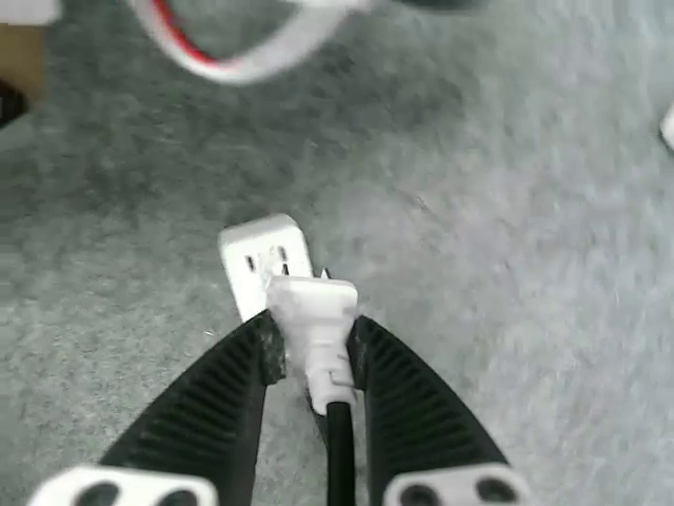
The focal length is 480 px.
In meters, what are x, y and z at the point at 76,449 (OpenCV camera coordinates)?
(-0.104, 0.082, 0.196)

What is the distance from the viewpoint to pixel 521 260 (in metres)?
0.239

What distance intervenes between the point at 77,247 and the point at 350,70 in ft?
0.423

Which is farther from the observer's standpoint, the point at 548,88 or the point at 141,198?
the point at 548,88

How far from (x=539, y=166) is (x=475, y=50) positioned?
64mm

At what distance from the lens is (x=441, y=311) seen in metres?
0.232

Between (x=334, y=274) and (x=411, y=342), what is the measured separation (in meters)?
0.053

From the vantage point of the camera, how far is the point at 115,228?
0.185 meters

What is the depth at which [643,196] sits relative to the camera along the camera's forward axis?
0.251 m

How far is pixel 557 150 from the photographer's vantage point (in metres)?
0.233

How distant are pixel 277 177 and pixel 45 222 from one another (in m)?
0.088

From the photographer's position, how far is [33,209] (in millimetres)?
176

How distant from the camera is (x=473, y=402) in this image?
0.245 metres

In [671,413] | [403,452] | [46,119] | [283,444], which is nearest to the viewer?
[403,452]

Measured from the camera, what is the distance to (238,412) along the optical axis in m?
0.096

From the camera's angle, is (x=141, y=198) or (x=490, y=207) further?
(x=490, y=207)

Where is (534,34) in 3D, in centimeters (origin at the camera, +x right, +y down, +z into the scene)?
(9.2, -9.7, 21.8)
